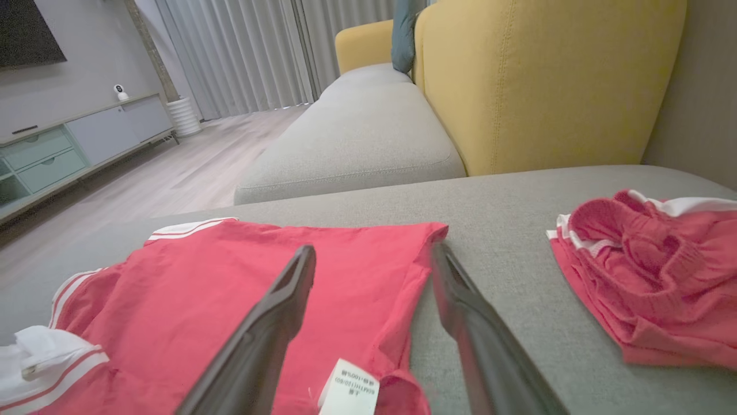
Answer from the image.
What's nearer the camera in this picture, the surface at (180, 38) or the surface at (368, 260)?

The surface at (368, 260).

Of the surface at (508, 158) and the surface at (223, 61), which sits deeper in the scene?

The surface at (223, 61).

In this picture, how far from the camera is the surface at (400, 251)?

0.284m.

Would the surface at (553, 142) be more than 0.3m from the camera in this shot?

Yes.

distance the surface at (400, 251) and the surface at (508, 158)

0.374m.

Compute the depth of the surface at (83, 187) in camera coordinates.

2.112m.

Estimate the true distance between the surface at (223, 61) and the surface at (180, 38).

0.537m.

